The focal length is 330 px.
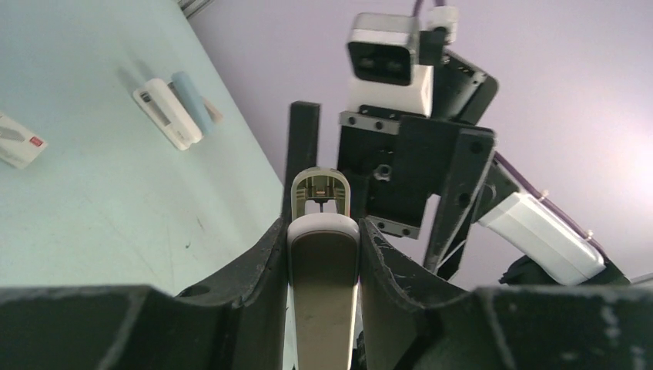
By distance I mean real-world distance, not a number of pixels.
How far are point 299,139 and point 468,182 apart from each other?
0.375 ft

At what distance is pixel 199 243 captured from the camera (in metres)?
0.458

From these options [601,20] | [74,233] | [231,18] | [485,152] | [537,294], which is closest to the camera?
[537,294]

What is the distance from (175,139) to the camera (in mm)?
499

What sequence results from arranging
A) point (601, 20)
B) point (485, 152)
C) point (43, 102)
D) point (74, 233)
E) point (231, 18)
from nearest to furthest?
point (485, 152)
point (74, 233)
point (43, 102)
point (601, 20)
point (231, 18)

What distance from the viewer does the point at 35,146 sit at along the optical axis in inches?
11.83

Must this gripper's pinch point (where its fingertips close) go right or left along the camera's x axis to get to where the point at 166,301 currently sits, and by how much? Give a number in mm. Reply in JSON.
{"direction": "left", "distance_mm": 18}

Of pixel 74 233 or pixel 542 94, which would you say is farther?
pixel 542 94

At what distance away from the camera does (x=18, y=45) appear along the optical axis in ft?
1.153

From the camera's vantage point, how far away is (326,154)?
2.631 feet

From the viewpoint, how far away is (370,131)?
0.801 ft

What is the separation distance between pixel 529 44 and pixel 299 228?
0.734 meters

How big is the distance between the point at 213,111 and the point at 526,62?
0.619m

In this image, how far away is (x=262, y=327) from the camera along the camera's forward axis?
0.082 meters

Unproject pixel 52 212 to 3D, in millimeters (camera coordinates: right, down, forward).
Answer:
(-258, 24, 307)

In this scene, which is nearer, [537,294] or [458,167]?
[537,294]

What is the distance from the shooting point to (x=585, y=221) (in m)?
0.725

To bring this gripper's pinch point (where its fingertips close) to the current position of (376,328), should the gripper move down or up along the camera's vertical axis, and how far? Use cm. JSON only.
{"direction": "down", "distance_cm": 2.2}

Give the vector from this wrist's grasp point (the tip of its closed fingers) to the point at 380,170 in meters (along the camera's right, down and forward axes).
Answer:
(0.040, -0.029, 0.099)

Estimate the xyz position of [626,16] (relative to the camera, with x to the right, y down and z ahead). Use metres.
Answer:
(0.556, -0.316, 0.614)

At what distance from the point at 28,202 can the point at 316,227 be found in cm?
31.1

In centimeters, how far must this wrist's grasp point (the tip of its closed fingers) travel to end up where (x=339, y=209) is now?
1.4

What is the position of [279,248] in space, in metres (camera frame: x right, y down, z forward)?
(-0.016, 0.021, 0.110)

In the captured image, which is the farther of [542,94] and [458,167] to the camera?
[542,94]

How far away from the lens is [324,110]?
2.538ft

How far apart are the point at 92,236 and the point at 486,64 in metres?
0.730

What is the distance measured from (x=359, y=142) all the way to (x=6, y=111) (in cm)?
33.7
